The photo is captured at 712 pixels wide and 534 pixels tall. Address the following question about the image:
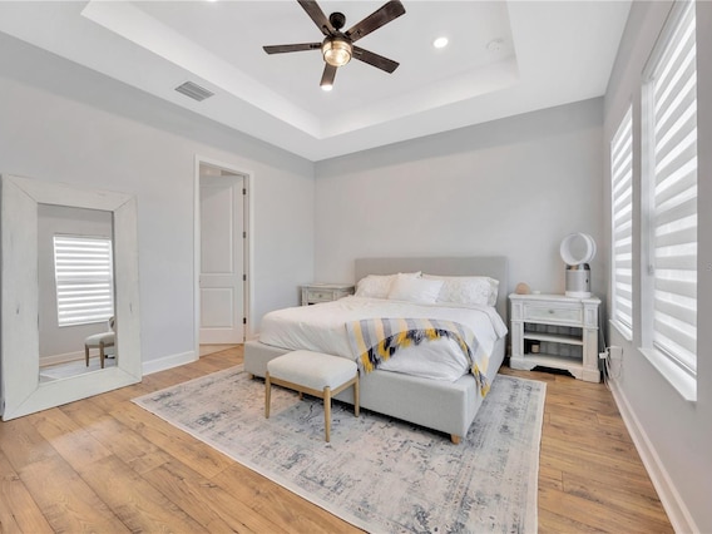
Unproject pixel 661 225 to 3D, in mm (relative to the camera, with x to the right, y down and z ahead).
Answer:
(1648, -228, 1745)

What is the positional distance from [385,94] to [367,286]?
2384mm

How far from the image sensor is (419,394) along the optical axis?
2.14m

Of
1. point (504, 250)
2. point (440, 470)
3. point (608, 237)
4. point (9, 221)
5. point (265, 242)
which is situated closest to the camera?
point (440, 470)

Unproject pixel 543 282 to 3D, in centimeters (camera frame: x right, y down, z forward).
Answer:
(213, 18, 365)

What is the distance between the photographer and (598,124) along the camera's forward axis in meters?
3.34

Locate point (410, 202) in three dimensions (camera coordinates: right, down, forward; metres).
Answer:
(0.77, -0.92, 4.50)

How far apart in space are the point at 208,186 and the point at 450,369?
4.05 meters

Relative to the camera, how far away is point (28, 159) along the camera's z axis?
249cm

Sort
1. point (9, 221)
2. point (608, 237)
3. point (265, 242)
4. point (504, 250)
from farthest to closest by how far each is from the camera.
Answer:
point (265, 242) → point (504, 250) → point (608, 237) → point (9, 221)

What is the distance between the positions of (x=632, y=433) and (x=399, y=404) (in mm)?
1495

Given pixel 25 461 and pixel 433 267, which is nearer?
pixel 25 461

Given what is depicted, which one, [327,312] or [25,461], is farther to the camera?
[327,312]

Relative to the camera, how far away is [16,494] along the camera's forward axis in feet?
5.16

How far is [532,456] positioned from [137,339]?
3.43 meters

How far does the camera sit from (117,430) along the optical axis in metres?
2.17

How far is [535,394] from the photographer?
2.77 meters

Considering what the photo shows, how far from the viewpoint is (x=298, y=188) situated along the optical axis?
5.13 metres

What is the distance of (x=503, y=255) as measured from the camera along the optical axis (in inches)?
152

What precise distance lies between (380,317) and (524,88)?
2683 mm

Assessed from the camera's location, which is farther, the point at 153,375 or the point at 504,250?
the point at 504,250

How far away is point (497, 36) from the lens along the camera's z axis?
2.81 m

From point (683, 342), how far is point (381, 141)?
3.88 meters
